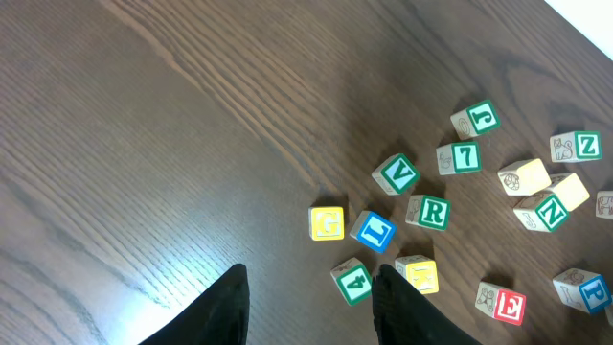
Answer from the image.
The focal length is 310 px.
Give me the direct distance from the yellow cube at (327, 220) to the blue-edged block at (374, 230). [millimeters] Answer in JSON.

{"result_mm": 46}

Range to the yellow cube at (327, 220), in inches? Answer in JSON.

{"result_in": 11.5}

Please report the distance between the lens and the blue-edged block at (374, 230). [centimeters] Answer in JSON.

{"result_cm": 29.4}

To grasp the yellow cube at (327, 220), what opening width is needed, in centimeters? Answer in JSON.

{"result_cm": 3.1}

